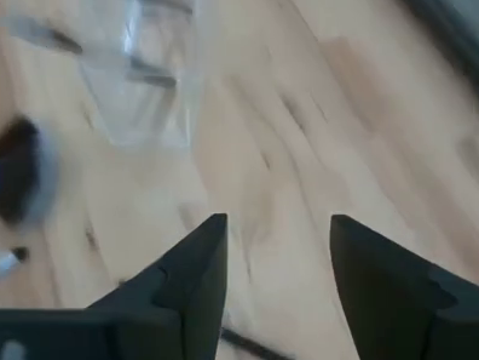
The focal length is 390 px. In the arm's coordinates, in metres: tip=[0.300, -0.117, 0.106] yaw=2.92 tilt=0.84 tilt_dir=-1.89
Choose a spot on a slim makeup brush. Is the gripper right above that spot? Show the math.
Slim makeup brush: pixel (236, 340)
Spot straight below the gripper: (234, 292)
Offset right in the image ≈ 0.001 m
Offset up in the image ≈ -0.024 m
Image right, in the arm's axes = (cos(yaw), sin(yaw)) = (cos(2.92), sin(2.92)) = (-0.976, 0.220)
Image up, in the arm's axes = (-sin(yaw), cos(yaw)) = (-0.220, -0.976)
Move = offset right · image right + offset up · image up = 0.001 · (-0.976, 0.220) + (-0.024) · (-0.220, -0.976) = (0.004, 0.024) m
Target = tip + move = (0.300, -0.117) + (0.004, 0.024) = (0.304, -0.093) m
Length of the move = √(0.004² + 0.024²) = 0.024 m
Lined up (within 0.02 m)? 0.024 ≥ 0.02, so no
